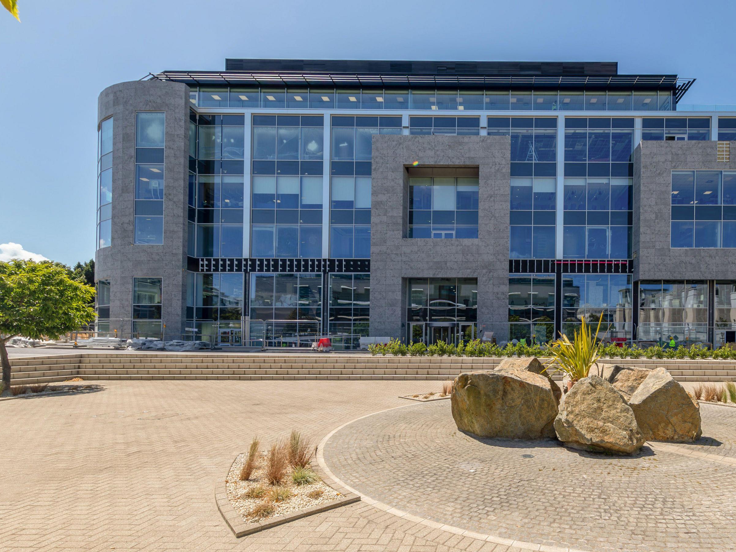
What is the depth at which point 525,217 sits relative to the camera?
34.2 metres

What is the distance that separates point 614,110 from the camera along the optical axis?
3476 cm

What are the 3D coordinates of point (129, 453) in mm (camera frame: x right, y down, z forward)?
(-4493, 3474, 9161)

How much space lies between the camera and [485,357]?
22.2 metres

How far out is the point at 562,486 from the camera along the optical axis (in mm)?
5938

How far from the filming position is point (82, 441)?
10.3m

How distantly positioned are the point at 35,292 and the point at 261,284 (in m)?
20.7

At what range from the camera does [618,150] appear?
33.6 meters

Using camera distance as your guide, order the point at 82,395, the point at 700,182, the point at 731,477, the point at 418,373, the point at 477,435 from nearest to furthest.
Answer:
the point at 731,477
the point at 477,435
the point at 82,395
the point at 418,373
the point at 700,182

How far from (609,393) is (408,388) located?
1068cm

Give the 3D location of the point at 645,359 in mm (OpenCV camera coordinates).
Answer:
(14866, 4438, 20612)

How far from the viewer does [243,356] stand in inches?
1032

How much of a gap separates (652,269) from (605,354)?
1288 centimetres

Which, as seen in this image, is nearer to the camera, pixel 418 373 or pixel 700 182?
pixel 418 373

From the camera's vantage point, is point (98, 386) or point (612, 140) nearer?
point (98, 386)

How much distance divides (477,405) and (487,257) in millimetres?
26032

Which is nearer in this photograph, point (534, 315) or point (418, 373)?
point (418, 373)

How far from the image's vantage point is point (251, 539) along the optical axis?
505cm

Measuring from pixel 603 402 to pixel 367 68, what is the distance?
158 ft

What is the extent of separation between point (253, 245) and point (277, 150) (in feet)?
27.5

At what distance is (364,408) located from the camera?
1314 cm

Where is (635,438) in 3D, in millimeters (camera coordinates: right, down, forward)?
(4826, 2934, 6932)

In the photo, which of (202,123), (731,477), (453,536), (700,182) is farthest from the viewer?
(202,123)
